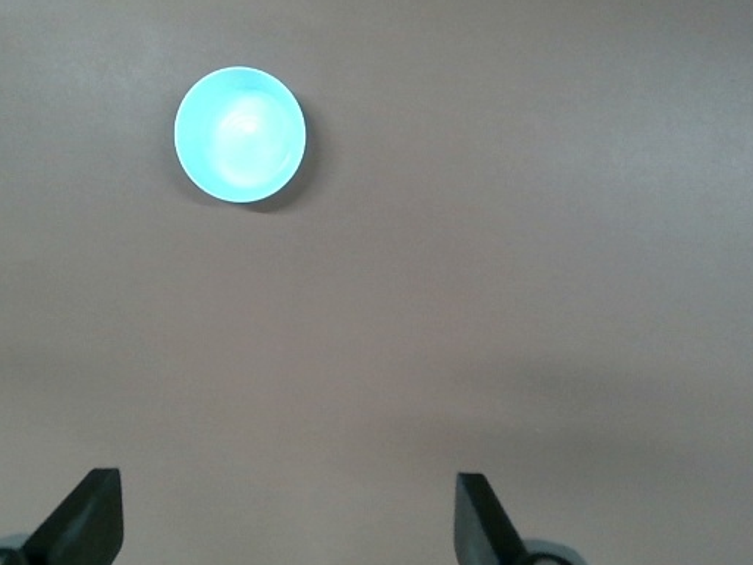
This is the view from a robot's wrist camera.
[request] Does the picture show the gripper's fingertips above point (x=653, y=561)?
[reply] Yep.
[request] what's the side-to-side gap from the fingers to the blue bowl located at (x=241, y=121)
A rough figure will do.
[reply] About 7 cm to the left, I think.
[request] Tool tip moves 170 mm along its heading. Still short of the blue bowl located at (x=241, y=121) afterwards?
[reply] Yep
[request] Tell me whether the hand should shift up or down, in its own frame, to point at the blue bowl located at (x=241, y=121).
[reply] The gripper should go up.
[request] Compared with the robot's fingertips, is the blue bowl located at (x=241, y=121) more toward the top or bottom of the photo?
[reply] The blue bowl located at (x=241, y=121) is nearer the top of the photo than the robot's fingertips.
